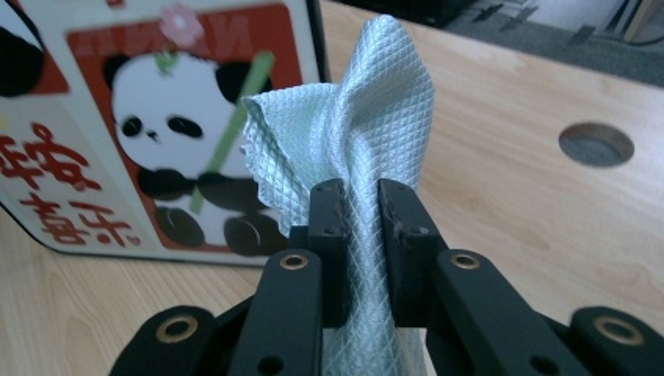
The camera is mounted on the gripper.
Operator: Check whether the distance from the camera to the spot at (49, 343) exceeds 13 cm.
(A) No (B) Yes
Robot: (B)
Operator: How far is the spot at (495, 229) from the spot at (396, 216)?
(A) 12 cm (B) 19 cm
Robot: (B)
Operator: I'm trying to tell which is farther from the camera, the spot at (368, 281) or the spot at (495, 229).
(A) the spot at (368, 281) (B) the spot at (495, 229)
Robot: (B)
